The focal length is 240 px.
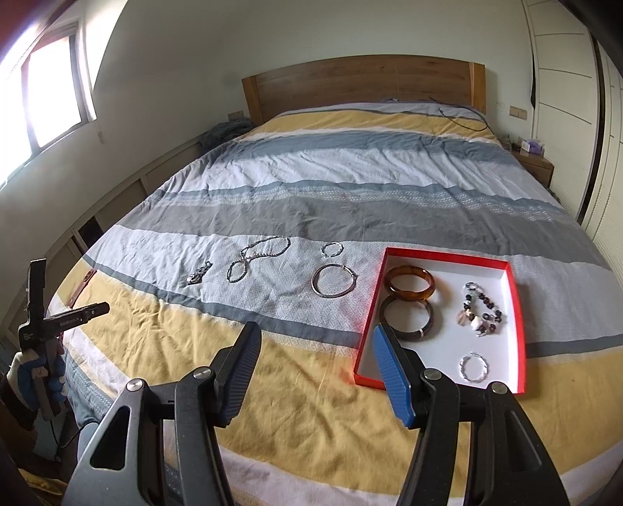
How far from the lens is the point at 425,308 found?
0.31m

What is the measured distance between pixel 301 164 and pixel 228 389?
830 millimetres

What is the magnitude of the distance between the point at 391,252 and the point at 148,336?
436mm

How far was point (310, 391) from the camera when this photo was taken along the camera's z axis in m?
0.25

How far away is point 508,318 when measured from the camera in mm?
252

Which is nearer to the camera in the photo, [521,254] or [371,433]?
[371,433]

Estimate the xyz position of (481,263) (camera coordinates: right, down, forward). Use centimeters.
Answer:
(24.9, -0.3, 30.3)

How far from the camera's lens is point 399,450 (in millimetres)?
181

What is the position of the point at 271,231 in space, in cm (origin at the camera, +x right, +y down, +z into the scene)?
(-9.6, -7.1, 49.7)

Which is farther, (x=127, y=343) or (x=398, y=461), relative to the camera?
(x=127, y=343)

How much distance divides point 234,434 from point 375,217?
1.473 feet

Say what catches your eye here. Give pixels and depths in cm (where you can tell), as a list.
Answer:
- small silver bracelet (473, 366)
- nightstand (535, 163)
- red-rimmed white tray (502, 272): 29.3 cm
- amber bangle (409, 282)
- small ring bracelet (331, 248)
- dark bangle (409, 317)

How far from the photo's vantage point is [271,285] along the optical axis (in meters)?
0.39

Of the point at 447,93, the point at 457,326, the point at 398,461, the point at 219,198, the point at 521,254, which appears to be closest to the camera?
the point at 398,461

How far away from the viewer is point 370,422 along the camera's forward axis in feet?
0.70

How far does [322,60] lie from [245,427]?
6.468 ft

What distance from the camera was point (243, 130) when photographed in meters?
1.71

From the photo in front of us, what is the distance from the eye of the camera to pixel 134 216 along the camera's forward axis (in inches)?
29.29
